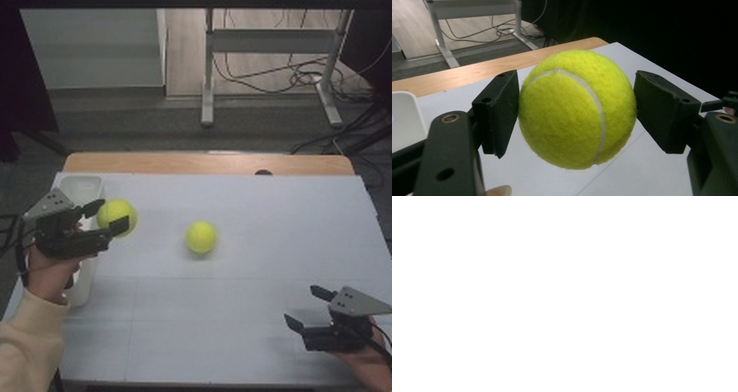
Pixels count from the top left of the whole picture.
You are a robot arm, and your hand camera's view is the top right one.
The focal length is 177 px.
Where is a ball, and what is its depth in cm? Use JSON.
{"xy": [577, 108], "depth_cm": 8.3}
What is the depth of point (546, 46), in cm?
204.1
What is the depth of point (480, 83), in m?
0.380
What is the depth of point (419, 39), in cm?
168.0
